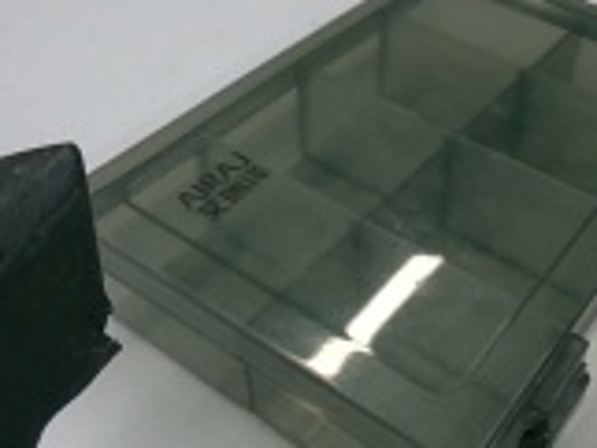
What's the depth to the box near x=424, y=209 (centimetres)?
about 25.4 cm

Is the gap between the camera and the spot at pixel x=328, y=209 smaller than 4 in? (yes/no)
no

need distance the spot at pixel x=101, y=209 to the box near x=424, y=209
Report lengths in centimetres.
about 9.6 cm

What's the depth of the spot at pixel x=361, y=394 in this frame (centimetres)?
about 17.9 cm

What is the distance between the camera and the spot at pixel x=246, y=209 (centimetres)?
about 22.6 cm

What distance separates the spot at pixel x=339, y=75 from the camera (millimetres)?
about 296 mm

